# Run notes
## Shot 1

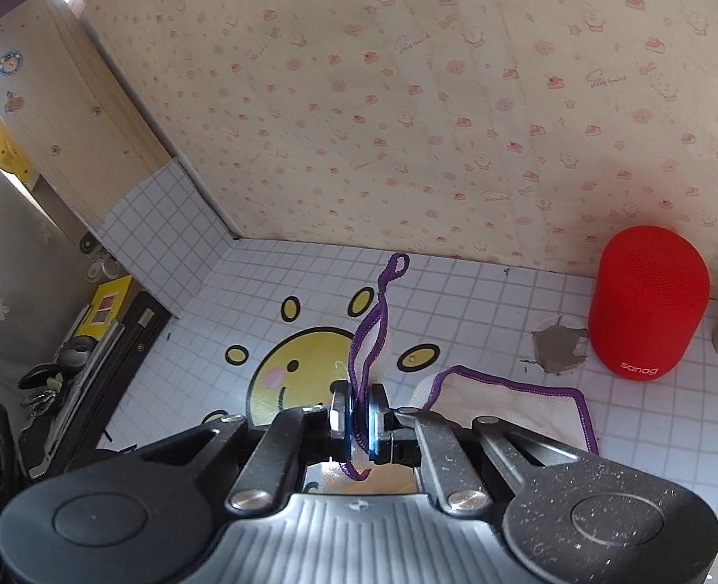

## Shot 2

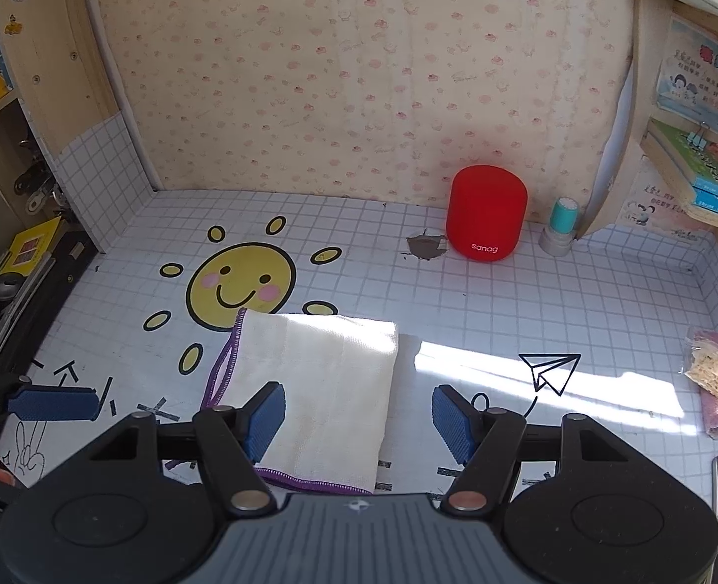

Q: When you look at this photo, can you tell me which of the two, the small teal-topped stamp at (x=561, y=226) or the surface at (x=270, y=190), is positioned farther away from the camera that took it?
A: surface at (x=270, y=190)
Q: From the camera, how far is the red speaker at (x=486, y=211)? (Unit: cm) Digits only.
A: 31.9
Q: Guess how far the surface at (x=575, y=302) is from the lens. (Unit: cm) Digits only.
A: 32.6
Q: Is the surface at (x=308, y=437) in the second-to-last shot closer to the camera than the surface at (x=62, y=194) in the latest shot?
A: Yes
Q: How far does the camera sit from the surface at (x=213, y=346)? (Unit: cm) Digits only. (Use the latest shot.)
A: 31.6
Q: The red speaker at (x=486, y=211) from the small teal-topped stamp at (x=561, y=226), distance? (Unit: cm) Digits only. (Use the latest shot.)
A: 9.8
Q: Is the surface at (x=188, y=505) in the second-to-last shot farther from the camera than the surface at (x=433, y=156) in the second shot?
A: No
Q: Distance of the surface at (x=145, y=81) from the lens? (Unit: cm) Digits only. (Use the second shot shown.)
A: 34.5
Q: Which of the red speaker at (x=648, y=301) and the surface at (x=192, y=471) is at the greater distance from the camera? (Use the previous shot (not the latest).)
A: red speaker at (x=648, y=301)
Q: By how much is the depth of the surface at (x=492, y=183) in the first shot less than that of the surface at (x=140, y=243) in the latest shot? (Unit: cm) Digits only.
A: 18.4
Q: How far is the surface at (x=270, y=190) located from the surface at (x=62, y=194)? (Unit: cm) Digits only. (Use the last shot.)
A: 27.9
